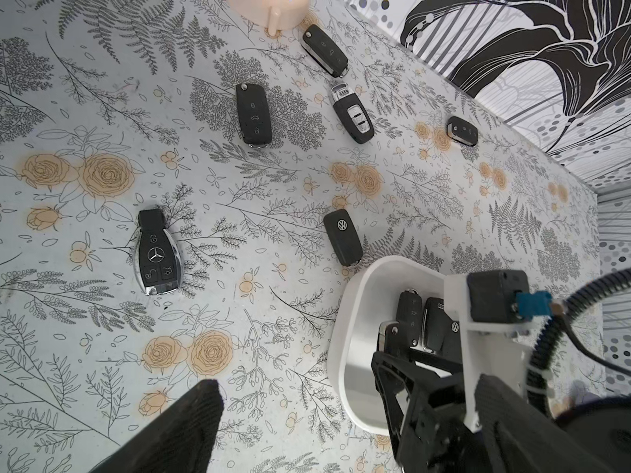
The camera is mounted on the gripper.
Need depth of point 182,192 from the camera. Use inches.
11.3
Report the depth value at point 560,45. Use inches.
15.3
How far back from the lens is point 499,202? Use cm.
45.6
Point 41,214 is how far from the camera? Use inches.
9.8
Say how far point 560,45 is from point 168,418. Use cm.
63.0
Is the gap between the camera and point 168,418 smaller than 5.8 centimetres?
no
